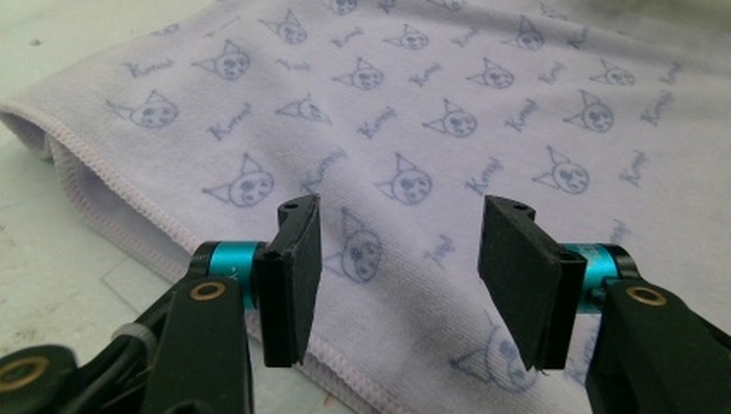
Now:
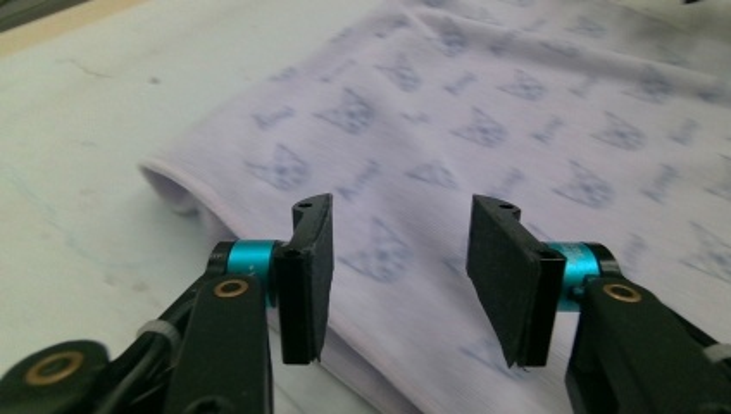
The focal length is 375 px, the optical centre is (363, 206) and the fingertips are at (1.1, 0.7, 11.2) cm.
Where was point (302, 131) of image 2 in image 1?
[177, 79]
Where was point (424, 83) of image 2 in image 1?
[311, 37]
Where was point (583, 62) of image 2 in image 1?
[466, 16]
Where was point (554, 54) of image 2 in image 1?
[439, 9]
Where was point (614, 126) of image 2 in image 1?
[489, 70]
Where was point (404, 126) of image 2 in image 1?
[279, 71]
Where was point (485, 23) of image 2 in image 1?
out of view
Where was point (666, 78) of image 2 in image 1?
[538, 27]
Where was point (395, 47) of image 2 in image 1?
[285, 4]
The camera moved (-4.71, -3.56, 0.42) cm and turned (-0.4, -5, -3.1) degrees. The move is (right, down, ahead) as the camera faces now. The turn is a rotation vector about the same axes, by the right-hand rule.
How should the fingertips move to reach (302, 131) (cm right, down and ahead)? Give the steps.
Match in image 1: (177, 79)
Lens distortion: small
With the camera's turn undone = (177, 79) rotated by (0.4, 5, 3.1) degrees = (223, 72)
Disparity in x = 223 - 302 = -79 px
Pixels from centre = 223 - 363 = -140 px
Depth = (focal length * move right - pixels from centre * move ahead) / disparity = (375 * (-4.71) - (-140) * 0.42) / (-79) = (-1766.25 - (-58.8)) / (-79) = -1707.45 / (-79) = 21.6 cm
Right of the camera = (x - centre x) * depth / focal length = (302 - 363) * 21.6 / 375 = -3.5 cm
Down from the camera = (y - centre y) * depth / focal length = (131 - 206) * 21.6 / 375 = -4.3 cm
Offset = (right, down, depth) - fingertips = (-3.5, -4.3, 21.6) - (1.1, 0.7, 11.2) = (-4.6, -5.0, 10.4) cm
If I closed now, would that point be between the fingertips? no
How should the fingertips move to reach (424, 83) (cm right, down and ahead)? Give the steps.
Match in image 1: (311, 37)
Lens distortion: small
With the camera's turn undone = (311, 37) rotated by (0.4, 5, 3.1) degrees = (353, 33)
Disparity in x = 353 - 424 = -71 px
Pixels from centre = 353 - 363 = -10 px
Depth = (focal length * move right - pixels from centre * move ahead) / disparity = (375 * (-4.71) - (-10) * 0.42) / (-71) = (-1766.25 - (-4.2)) / (-71) = -1762.05 / (-71) = 24.8 cm
Right of the camera = (x - centre x) * depth / focal length = (424 - 363) * 24.8 / 375 = 4.0 cm
Down from the camera = (y - centre y) * depth / focal length = (83 - 206) * 24.8 / 375 = -8.1 cm
Offset = (right, down, depth) - fingertips = (4.0, -8.1, 24.8) - (1.1, 0.7, 11.2) = (2.9, -8.8, 13.6) cm
If I closed now, would that point be between the fingertips? no
